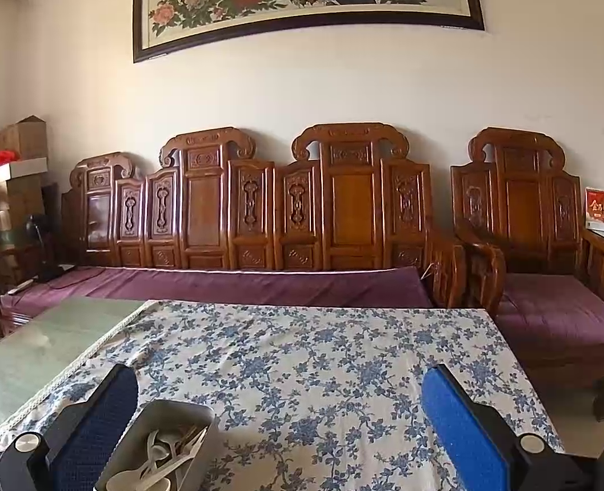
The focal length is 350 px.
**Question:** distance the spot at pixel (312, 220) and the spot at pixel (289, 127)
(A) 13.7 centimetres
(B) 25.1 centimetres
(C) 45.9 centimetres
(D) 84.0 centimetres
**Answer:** C

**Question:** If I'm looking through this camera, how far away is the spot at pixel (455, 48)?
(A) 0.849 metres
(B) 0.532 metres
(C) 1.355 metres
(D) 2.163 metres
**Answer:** C

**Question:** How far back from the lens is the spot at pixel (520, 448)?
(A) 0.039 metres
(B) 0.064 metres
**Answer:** B

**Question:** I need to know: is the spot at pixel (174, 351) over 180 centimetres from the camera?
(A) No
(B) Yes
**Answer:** A

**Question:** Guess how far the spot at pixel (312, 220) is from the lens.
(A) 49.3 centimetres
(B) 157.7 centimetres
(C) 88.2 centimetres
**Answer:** B

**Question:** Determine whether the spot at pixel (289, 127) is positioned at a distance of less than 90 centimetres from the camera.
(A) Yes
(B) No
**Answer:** B

